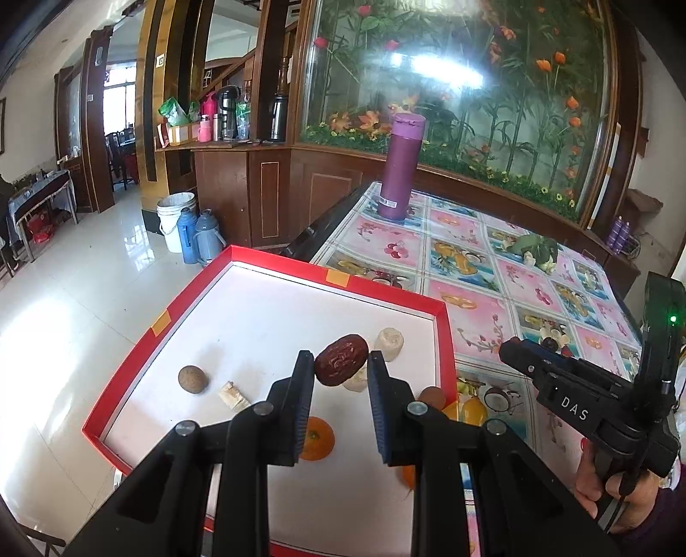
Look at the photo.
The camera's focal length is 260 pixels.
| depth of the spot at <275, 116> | 128.3 cm. |
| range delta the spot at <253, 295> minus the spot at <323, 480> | 12.9 cm. |
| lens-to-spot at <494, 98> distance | 92.1 cm. |
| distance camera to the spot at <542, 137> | 94.7 cm. |
